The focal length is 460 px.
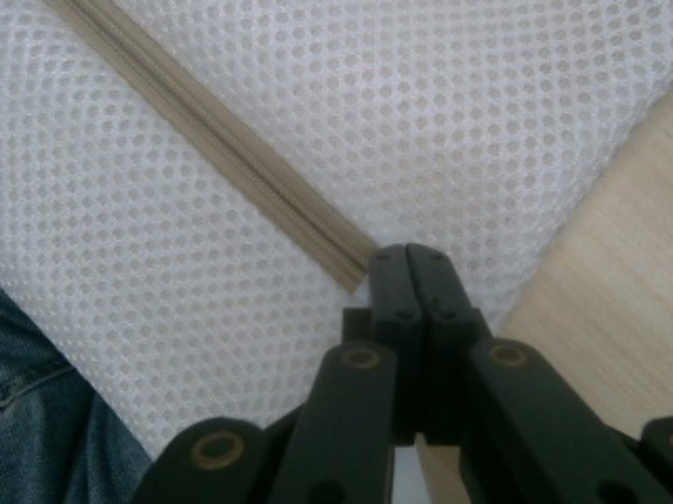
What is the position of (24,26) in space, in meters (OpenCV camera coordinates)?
(-0.073, -0.053, 0.111)

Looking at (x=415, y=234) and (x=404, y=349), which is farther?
(x=415, y=234)

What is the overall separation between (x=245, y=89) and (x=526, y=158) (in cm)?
6.0

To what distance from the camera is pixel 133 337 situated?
0.099 metres

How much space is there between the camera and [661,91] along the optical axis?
0.097m

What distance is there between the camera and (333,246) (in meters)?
0.094

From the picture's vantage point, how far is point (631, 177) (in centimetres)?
10.2

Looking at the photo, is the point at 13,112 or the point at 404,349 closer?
the point at 404,349

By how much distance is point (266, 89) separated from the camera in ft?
0.317

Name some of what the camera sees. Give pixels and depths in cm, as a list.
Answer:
- zipper [223, 141]: 9.8 cm

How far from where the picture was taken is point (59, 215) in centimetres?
10.3

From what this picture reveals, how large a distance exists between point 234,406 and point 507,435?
2.37 inches

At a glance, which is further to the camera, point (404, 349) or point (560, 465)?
point (404, 349)

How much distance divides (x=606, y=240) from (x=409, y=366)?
2.59 inches

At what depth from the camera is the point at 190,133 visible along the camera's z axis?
0.100 meters

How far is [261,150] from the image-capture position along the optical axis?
0.319 ft

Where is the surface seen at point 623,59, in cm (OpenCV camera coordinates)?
(6.4, -4.3, 9.8)
